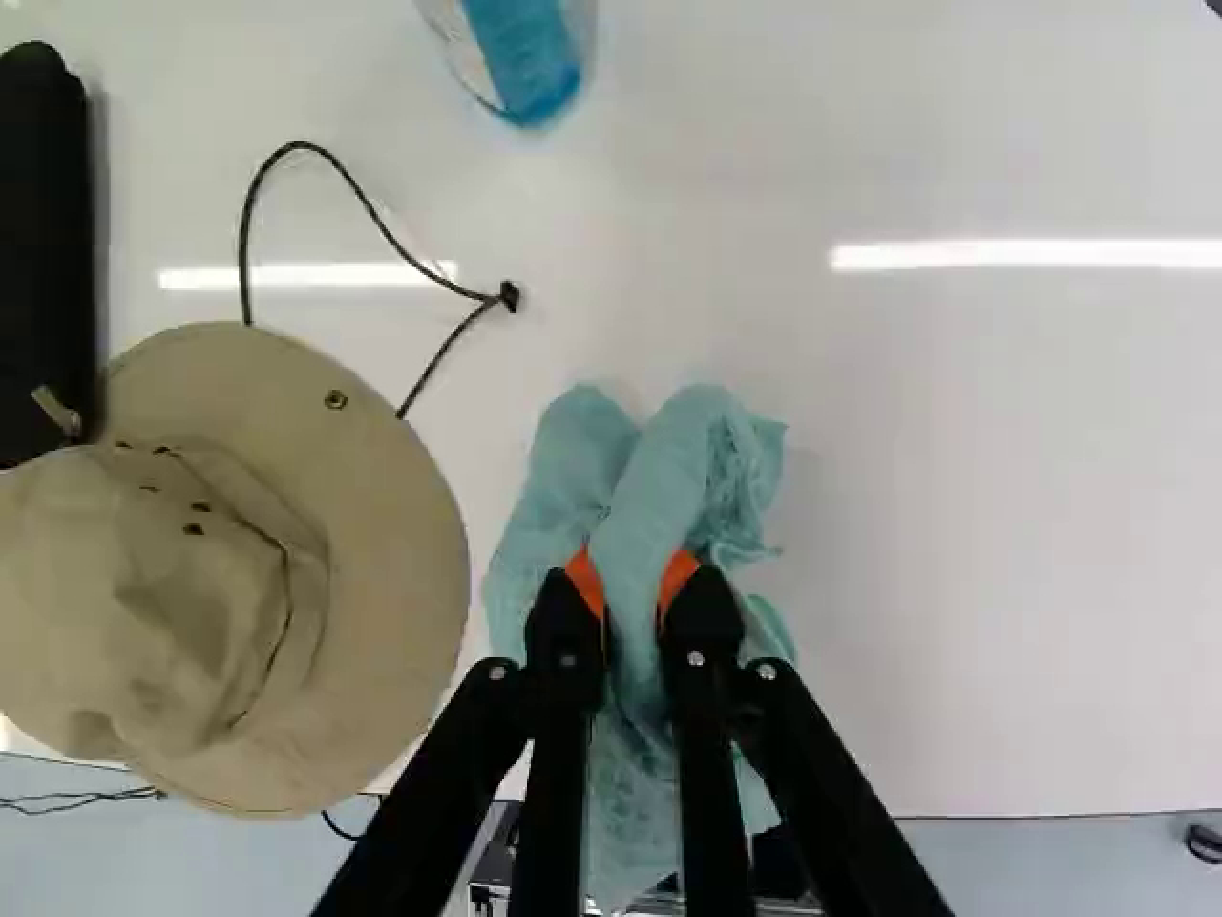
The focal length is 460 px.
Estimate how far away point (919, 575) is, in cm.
26.3
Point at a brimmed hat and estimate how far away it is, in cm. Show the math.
Location: (394, 553)
Edges: (234, 323), (234, 812)
Apparent span = 812 - 323 = 489 px
Physical span ~ 31.2 cm
Depth = focal length * physical span / apparent span = 460 * 31.2 / 489 = 29.3 cm
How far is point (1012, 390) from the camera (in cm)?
25.5
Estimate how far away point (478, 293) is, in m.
0.263
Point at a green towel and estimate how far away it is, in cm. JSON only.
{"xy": [661, 469], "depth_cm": 14.8}
